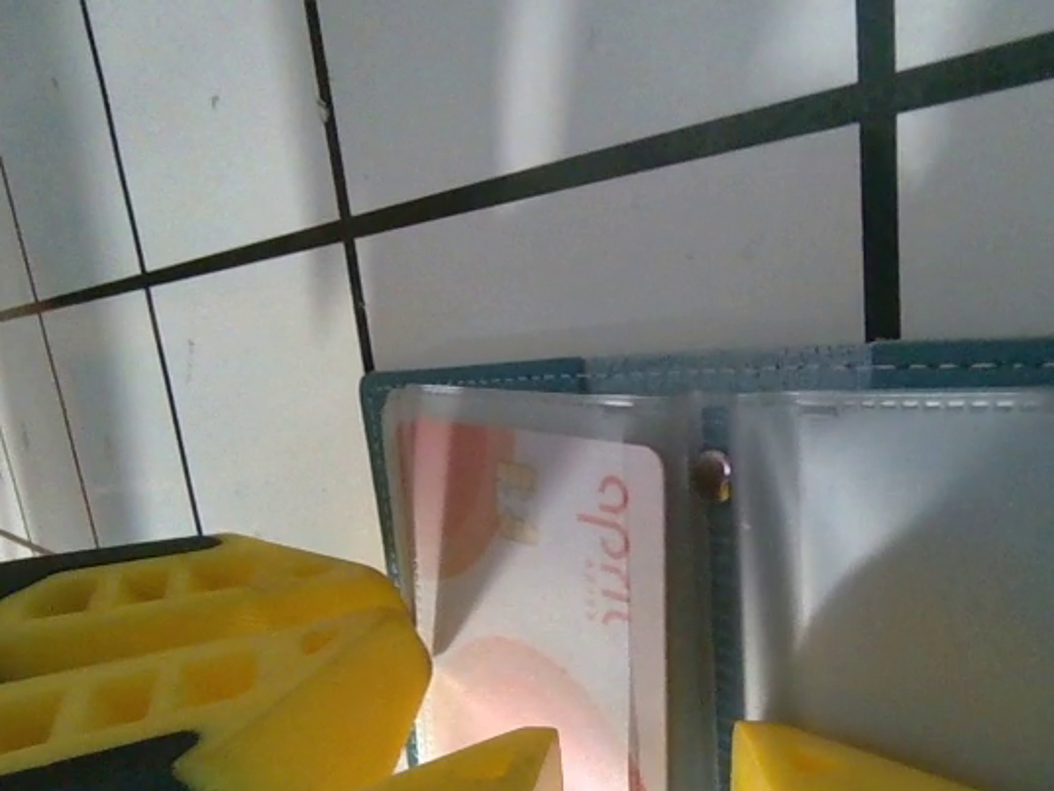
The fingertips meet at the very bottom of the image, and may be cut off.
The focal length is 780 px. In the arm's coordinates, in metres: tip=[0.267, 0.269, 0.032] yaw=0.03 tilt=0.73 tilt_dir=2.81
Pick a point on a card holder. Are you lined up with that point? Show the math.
Card holder: at (988, 583)
Going straight down, the gripper lands at: (696, 728)
Error right in the image ~ 0.032 m
Error up in the image ~ 0.024 m
Image right, in the arm's axes = (cos(yaw), sin(yaw)) = (cos(0.03), sin(0.03)) = (1.000, 0.030)
Image up, in the arm's axes = (-sin(yaw), cos(yaw)) = (-0.030, 1.000)
Move = error right * image right + error up * image up = 0.032 * (1.000, 0.030) + 0.024 * (-0.030, 1.000) = (0.031, 0.025) m
Target = tip + move = (0.267, 0.269) + (0.031, 0.025) = (0.298, 0.294) m
Distance to move = sqrt(0.031**2 + 0.025**2) = 0.040 m
Lined up (within 0.02 m)? 0.040 >= 0.02, so no
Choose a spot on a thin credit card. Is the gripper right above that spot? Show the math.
Thin credit card: at (534, 528)
Going straight down, the gripper lands at: (696, 728)
Error right in the image ~ -0.027 m
Error up in the image ~ 0.023 m
Image right, in the arm's axes = (cos(yaw), sin(yaw)) = (cos(0.03), sin(0.03)) = (1.000, 0.030)
Image up, in the arm's axes = (-sin(yaw), cos(yaw)) = (-0.030, 1.000)
Move = error right * image right + error up * image up = -0.027 * (1.000, 0.030) + 0.023 * (-0.030, 1.000) = (-0.028, 0.022) m
Target = tip + move = (0.267, 0.269) + (-0.028, 0.022) = (0.239, 0.291) m
Distance to move = sqrt((-0.028)**2 + 0.022**2) = 0.036 m
Lined up (within 0.02 m)? 0.036 >= 0.02, so no
